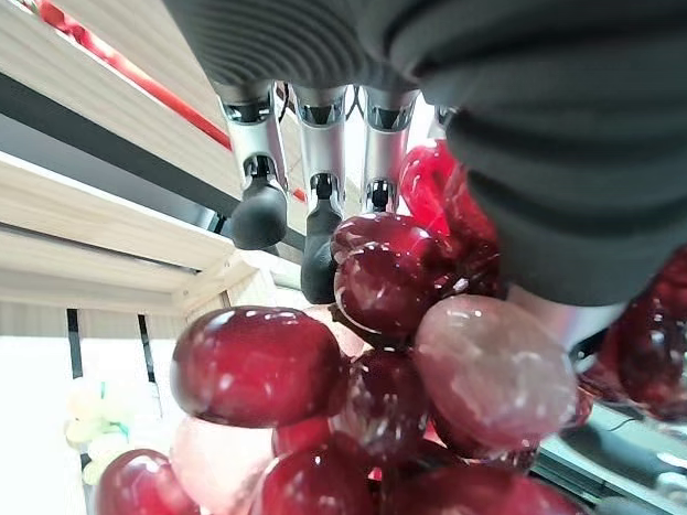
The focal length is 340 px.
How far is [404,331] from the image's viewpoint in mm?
80

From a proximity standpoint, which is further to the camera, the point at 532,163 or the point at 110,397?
the point at 110,397

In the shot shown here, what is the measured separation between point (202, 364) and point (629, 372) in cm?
9.0

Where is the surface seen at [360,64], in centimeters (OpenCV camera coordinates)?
(0.4, -4.0, 7.5)

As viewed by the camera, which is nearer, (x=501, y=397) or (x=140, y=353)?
(x=501, y=397)

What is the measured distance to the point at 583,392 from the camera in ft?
0.272

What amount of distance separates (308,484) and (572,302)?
0.198 feet

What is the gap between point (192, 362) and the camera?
65mm

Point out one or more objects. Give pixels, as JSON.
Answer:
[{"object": "grapes", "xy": [368, 400]}]

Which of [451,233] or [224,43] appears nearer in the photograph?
[224,43]

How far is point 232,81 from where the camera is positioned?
0.301ft

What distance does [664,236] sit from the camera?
5.2cm

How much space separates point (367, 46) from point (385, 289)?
4.7cm

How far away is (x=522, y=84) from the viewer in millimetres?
48

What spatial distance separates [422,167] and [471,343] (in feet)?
0.250

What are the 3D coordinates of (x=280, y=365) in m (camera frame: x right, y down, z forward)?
(-0.012, 0.021, 0.066)

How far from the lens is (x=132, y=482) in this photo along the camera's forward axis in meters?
0.071

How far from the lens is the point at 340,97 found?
0.392 ft
